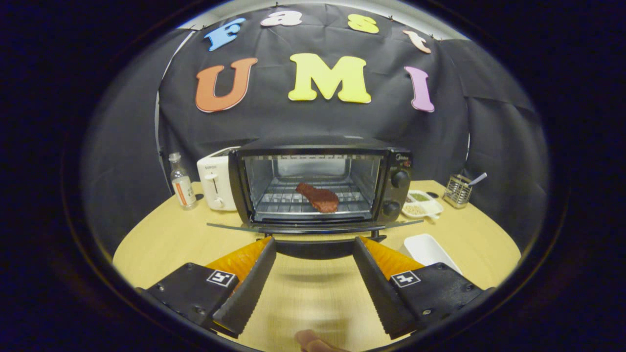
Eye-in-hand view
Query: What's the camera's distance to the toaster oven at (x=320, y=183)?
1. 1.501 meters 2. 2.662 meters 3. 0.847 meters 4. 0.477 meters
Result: 4
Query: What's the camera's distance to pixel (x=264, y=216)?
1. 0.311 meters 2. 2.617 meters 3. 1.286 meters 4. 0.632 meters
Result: 1
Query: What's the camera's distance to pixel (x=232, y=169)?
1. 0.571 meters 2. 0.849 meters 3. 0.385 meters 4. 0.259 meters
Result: 4
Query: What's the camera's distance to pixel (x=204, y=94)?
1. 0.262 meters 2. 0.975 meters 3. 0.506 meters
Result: 3
